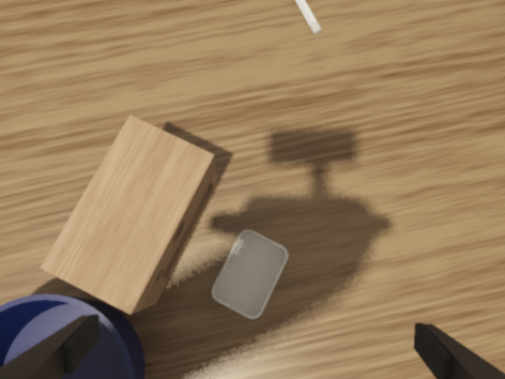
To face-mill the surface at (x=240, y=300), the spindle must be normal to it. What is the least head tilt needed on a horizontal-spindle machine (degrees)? 89°
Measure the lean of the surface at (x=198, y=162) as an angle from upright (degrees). 90°
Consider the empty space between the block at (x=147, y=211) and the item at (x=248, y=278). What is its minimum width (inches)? 1.5 inches
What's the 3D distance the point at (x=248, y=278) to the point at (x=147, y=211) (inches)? 5.0 inches
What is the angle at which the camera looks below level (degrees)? 78°
